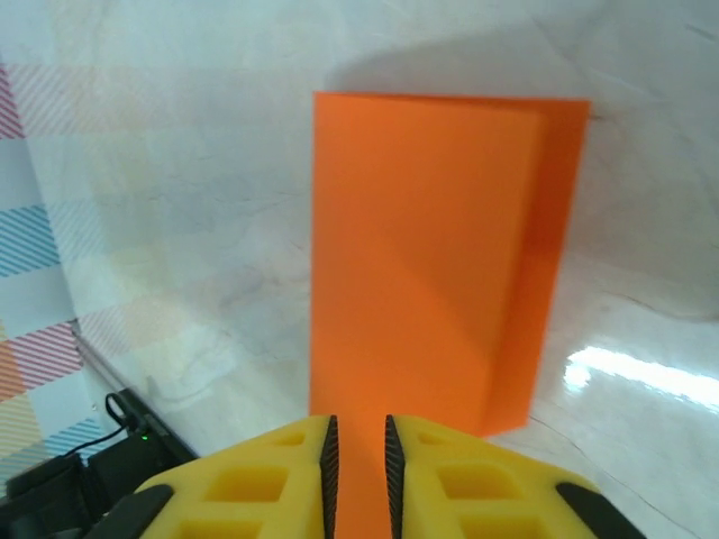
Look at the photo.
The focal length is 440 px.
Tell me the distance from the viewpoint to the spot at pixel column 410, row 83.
13.8 centimeters

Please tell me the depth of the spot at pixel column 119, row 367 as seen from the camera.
51.3 centimeters

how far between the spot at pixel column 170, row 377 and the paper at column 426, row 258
33.7 centimeters

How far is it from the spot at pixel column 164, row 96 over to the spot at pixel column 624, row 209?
24.3 centimeters

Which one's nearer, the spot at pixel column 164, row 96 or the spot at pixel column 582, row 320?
The spot at pixel column 582, row 320

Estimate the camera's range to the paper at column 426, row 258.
12.6 centimeters

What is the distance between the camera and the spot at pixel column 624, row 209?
10.7 centimeters

